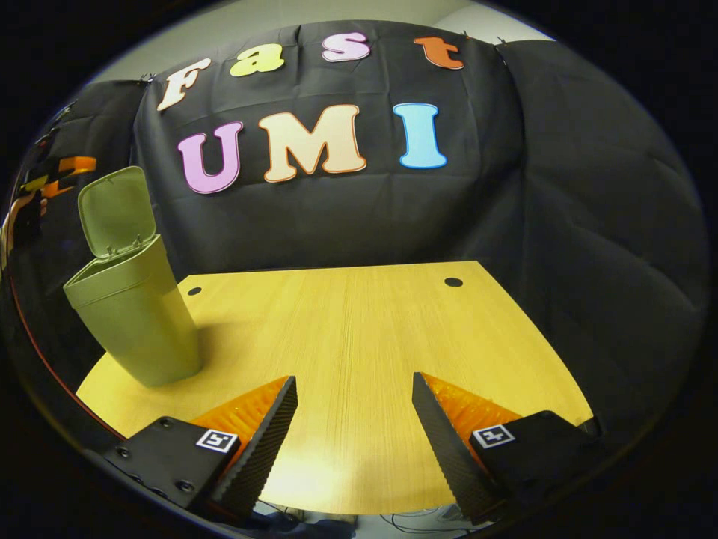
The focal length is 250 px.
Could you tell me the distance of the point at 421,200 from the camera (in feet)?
2.618

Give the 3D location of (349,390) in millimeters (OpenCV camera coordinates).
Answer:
(-13, 216, 348)

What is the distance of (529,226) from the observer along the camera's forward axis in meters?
0.806

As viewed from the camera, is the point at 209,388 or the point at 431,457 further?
the point at 209,388

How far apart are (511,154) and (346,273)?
2.691ft

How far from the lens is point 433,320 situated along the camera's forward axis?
513 mm

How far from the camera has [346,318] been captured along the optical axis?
1.756ft

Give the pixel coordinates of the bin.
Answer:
[133, 314]

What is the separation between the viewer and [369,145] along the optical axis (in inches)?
28.66

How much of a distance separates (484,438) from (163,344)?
0.463 metres

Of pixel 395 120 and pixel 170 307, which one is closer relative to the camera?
pixel 170 307

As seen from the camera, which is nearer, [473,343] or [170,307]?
[170,307]

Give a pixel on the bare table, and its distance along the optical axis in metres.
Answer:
[354,329], 0.501 metres

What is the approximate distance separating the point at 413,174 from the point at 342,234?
342 millimetres

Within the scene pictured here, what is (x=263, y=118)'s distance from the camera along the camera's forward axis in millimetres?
678

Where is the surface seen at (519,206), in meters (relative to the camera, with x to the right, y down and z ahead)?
(0.632, -0.296, 0.799)

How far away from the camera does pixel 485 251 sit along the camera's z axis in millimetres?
867

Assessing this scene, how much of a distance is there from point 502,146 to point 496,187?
0.655 ft

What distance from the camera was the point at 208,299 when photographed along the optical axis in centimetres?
63.2
